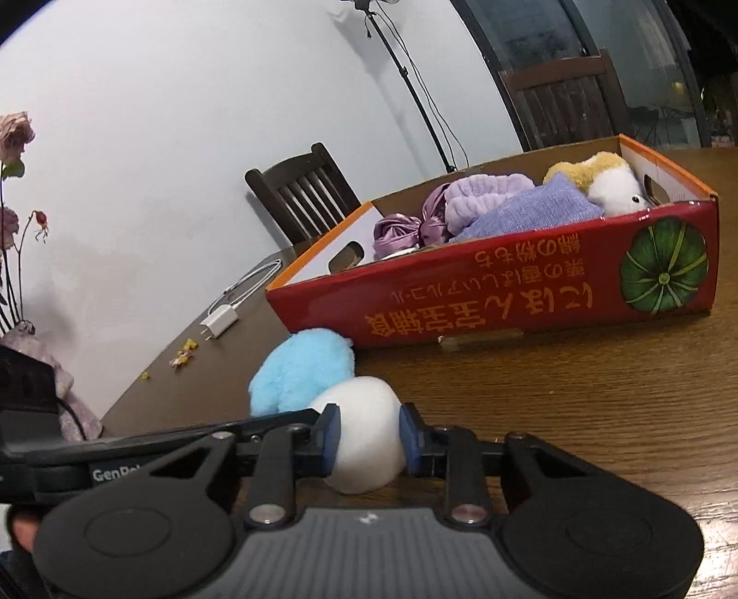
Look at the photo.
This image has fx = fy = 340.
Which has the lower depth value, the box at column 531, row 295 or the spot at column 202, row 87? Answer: The box at column 531, row 295.
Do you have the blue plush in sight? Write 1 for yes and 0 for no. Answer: 1
